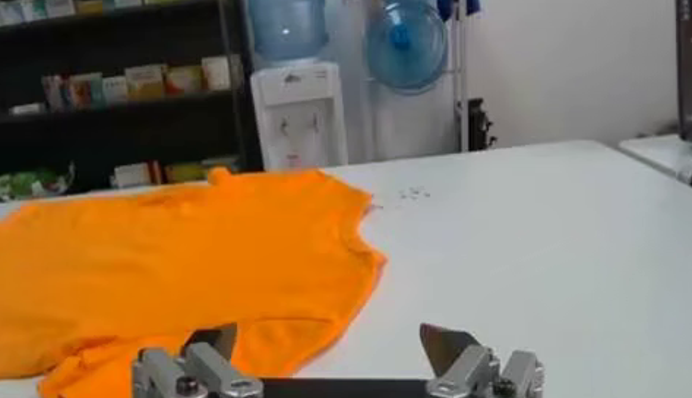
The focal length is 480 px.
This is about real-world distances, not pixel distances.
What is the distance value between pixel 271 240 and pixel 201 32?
160.3 cm

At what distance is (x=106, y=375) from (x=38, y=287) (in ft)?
0.684

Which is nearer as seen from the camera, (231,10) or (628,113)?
(231,10)

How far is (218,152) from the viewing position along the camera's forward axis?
1.989m

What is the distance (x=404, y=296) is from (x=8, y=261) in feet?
1.541

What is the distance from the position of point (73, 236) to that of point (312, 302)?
38.1 centimetres

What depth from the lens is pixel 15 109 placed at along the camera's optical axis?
1.812 metres

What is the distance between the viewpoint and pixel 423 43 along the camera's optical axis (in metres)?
1.491

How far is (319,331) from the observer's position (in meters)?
0.347

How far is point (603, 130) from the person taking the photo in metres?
2.039

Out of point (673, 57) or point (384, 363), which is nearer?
point (384, 363)

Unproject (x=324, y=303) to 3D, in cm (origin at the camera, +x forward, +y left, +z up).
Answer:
(38.2, 1.8, -8.4)

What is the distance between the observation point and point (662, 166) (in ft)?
1.955

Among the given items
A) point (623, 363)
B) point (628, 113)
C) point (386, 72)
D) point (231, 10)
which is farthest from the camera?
point (628, 113)

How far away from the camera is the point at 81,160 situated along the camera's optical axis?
1992mm

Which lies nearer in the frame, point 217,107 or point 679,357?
point 679,357

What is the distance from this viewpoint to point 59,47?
186.5 cm

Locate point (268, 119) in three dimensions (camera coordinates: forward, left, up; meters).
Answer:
(1.619, 0.266, 0.268)

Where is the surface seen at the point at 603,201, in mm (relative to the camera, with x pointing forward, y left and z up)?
(527, -270, -3)

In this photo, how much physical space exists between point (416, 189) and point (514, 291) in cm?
25.6

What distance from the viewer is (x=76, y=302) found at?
1.387 ft

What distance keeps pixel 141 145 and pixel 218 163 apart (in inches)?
14.20

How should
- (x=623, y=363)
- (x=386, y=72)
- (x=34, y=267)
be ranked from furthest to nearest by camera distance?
(x=386, y=72), (x=34, y=267), (x=623, y=363)
